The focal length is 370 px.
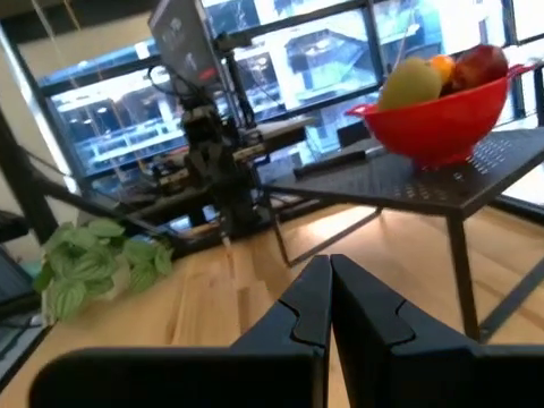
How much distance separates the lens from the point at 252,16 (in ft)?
12.196

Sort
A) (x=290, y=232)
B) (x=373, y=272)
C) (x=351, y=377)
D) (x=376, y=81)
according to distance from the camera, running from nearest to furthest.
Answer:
(x=351, y=377) → (x=373, y=272) → (x=290, y=232) → (x=376, y=81)

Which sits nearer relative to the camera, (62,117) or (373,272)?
(373,272)

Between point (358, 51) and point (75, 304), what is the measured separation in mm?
3849

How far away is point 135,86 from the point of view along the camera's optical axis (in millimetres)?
3604

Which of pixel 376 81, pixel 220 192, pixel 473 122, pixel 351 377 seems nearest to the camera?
pixel 351 377

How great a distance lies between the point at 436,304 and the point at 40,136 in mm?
3819

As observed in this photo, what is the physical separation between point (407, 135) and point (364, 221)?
32.4 cm

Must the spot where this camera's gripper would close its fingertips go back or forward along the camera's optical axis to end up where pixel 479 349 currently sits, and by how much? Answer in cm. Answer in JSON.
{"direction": "back", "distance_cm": 7.4}

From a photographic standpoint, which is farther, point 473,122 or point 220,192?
point 220,192

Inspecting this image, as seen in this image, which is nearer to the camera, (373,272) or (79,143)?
(373,272)

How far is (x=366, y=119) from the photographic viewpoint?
1.277 feet

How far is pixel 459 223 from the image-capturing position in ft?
0.898

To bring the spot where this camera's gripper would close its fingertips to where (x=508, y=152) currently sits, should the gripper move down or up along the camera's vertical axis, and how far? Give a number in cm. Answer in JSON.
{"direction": "up", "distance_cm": 7.0}

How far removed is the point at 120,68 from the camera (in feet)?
11.678

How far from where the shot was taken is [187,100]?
0.644 m

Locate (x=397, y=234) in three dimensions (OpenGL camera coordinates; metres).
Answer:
(0.198, -0.047, -0.566)

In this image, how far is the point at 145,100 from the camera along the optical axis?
3.636 m

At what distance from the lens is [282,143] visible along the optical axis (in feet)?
3.964

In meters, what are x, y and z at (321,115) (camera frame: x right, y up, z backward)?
(0.531, 0.942, -3.880)

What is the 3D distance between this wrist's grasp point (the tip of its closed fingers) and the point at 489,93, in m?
0.296

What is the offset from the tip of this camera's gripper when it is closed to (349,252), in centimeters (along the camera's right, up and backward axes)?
(10.2, -5.6, -45.4)

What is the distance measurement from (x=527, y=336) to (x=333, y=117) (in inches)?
148.24

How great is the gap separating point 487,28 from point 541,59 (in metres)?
1.629

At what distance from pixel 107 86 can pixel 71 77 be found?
31.1cm

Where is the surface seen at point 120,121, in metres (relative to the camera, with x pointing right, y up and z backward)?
(-1.451, 0.793, -3.666)

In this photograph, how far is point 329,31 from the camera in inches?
147.33
